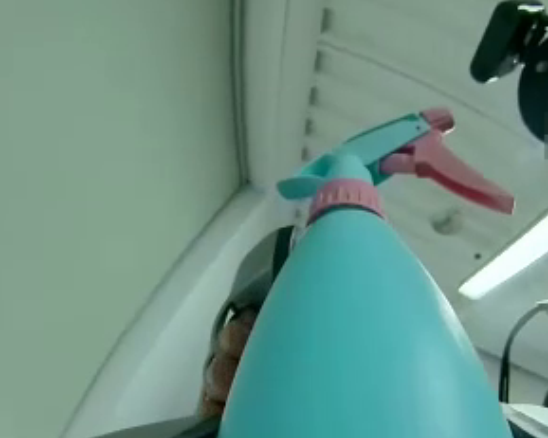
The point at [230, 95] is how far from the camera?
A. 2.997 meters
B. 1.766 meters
B
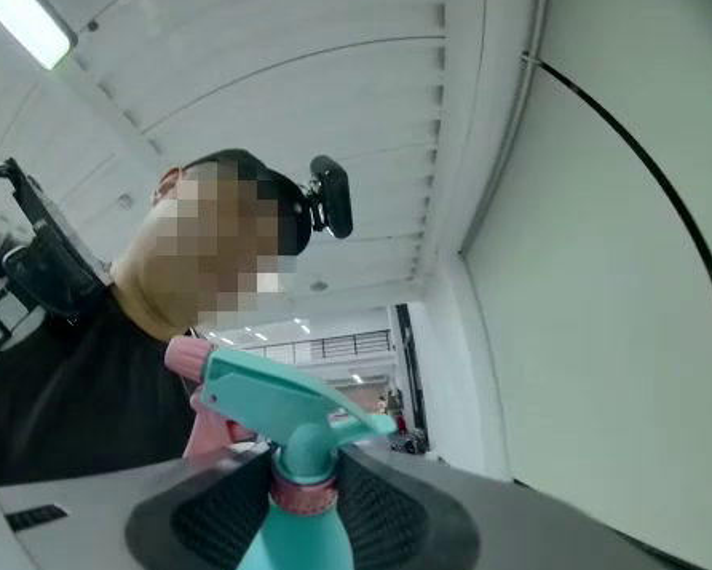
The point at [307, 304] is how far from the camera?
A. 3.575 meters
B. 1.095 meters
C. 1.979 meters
A
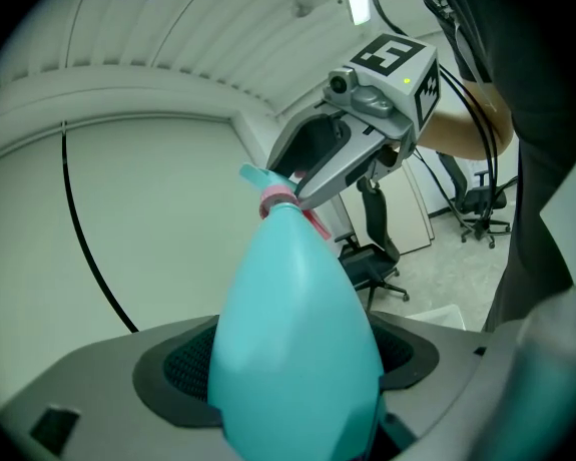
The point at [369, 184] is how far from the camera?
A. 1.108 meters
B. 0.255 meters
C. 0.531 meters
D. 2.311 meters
A
